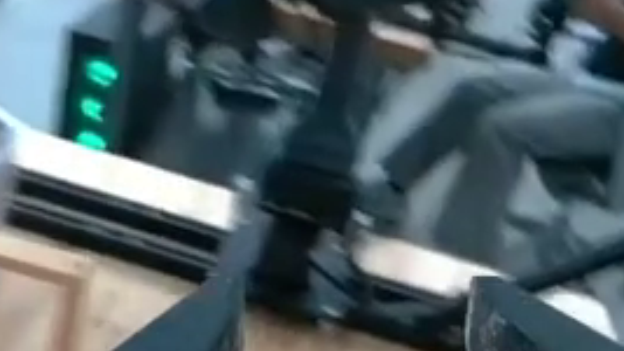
The straight-line distance between the surface at (272,188) and the surface at (220,169) is 182.7 centimeters.
The photo places the surface at (592,260) at a depth of 67.1 centimeters.
The z-distance from the camera to the surface at (220,169) is 247.1 centimeters.
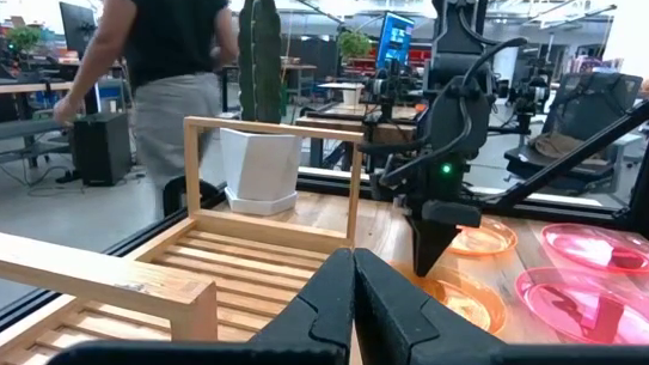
The straight-line distance between the surface at (245,268) and the surface at (282,273) is 4.8 centimeters.
The photo places the surface at (314,241) at a depth of 53.7 centimeters.
The z-distance from the camera to the surface at (108,196) is 322.7 centimeters.
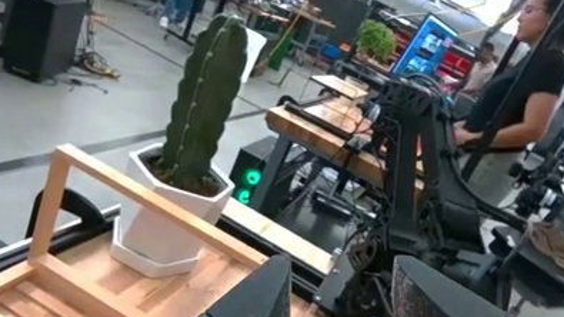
The straight-line distance between the surface at (384,284) and the surface at (253,180) is 170.7 centimeters.
The photo places the surface at (130,103) at a depth of 387.6 centimeters.
The z-distance from the camera to the surface at (253,180) is 234.5 centimeters.
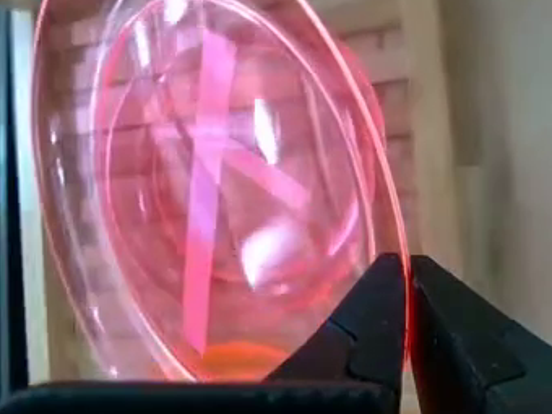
The straight-line distance between the surface at (452,137) and the surface at (531,341) is 18.3 centimeters.
The photo places the surface at (452,137) at a depth of 23.4 centimeters.
The z-distance from the camera to the surface at (461,156) is 23.3 centimeters.
